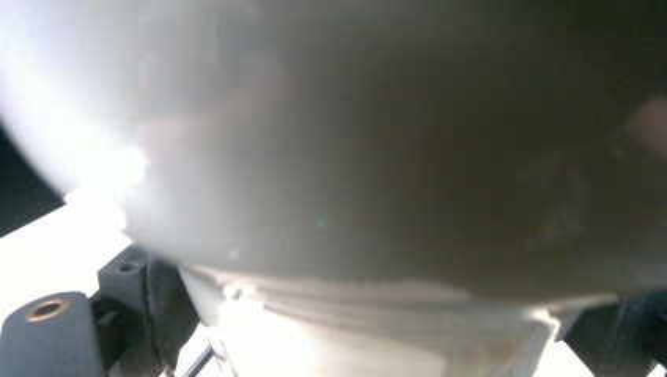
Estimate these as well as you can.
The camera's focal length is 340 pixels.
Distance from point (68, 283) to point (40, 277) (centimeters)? Around 2.9 centimeters
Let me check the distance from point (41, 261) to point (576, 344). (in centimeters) Around 37.2 centimeters
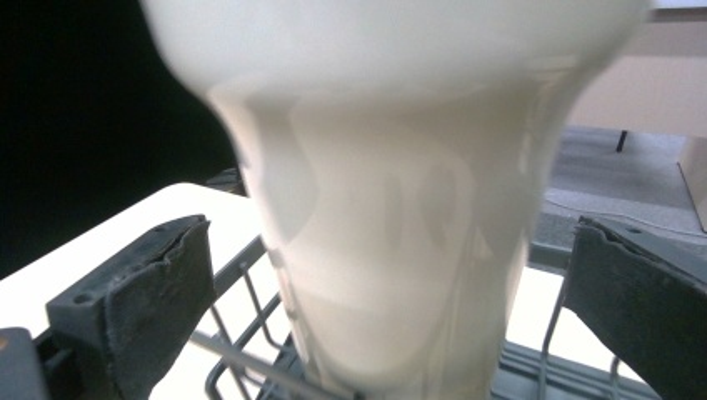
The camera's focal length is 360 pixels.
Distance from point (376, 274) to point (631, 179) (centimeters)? Around 187.1 centimeters
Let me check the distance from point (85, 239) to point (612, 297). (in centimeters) Around 43.7 centimeters
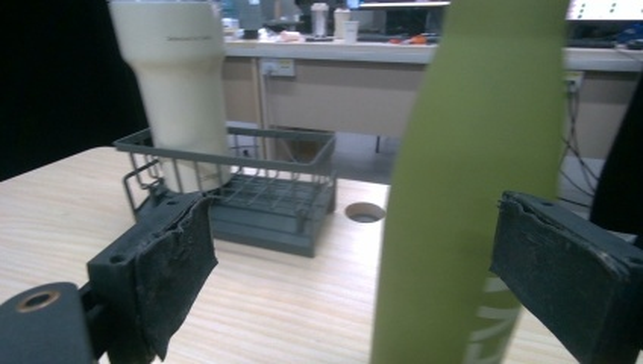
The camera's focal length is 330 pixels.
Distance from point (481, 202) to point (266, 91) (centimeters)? Around 171.8 centimeters
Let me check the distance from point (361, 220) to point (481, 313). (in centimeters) Around 27.7 centimeters
